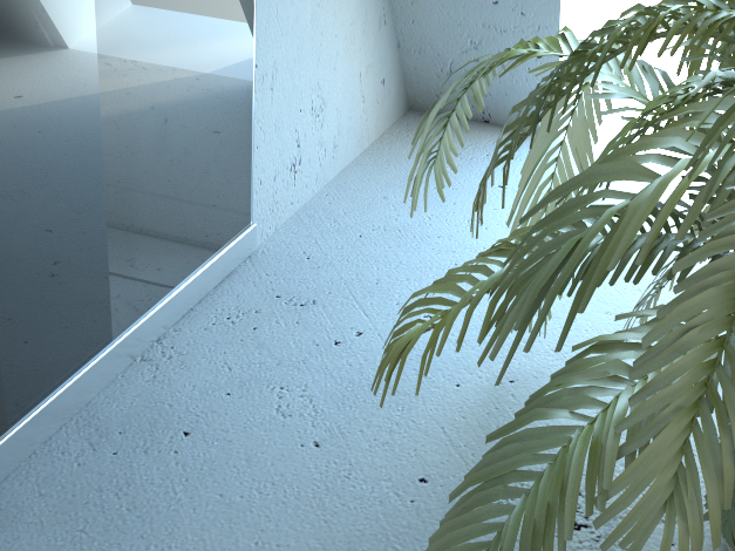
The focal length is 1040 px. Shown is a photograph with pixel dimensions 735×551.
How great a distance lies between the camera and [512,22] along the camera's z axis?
2.44 m

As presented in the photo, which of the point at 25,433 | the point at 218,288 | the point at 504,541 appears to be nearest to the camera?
the point at 504,541

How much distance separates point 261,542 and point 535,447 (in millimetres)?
536

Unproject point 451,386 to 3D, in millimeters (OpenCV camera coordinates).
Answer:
(134, 176, 1646)

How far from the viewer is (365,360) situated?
170 cm

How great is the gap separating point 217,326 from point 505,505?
0.97m

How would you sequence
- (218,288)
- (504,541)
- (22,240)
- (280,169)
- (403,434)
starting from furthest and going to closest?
(280,169) → (218,288) → (403,434) → (22,240) → (504,541)

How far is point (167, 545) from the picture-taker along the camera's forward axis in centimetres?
129

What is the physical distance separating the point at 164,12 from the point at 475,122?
1.43 m

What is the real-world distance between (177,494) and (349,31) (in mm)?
1252

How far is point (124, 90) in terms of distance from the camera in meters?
1.47

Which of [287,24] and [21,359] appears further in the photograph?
[287,24]

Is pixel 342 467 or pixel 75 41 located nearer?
pixel 75 41

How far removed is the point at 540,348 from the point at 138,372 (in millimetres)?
666

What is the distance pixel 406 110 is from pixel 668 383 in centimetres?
211

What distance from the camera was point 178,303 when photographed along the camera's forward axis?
69.2 inches

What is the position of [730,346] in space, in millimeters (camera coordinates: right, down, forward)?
(300, 59, 848)

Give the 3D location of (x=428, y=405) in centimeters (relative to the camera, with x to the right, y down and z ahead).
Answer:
(9, 20, 160)

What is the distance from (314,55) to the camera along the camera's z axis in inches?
83.6

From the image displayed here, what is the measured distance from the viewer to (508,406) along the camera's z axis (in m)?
1.61

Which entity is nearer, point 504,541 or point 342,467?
point 504,541

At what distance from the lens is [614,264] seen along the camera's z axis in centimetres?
94

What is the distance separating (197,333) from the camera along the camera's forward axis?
5.72 ft
